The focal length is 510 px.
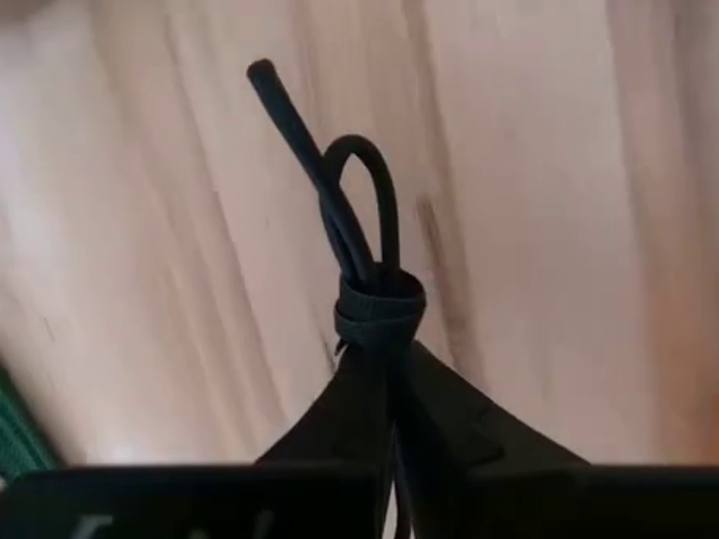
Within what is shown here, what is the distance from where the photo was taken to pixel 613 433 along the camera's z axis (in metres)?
0.150

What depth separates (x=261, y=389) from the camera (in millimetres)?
173

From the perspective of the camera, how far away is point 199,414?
182 mm

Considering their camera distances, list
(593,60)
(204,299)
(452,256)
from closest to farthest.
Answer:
1. (593,60)
2. (452,256)
3. (204,299)

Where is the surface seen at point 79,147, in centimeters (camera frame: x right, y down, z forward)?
(-9.1, -4.0, 16.4)

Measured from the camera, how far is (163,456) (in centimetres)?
19.1

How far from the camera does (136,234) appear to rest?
0.551 feet

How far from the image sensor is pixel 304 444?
6.3 centimetres

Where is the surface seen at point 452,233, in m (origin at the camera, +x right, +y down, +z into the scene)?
(0.026, -0.010, 0.145)

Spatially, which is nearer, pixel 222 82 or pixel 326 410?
pixel 326 410

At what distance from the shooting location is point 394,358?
0.095 meters

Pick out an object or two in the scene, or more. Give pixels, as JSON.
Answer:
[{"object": "coiled black USB cable", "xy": [356, 226]}]

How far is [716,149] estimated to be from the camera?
0.413ft

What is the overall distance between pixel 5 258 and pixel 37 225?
21 mm

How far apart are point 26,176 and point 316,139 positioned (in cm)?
10.6

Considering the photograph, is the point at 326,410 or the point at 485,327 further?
the point at 485,327

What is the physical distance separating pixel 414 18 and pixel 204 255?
93 millimetres
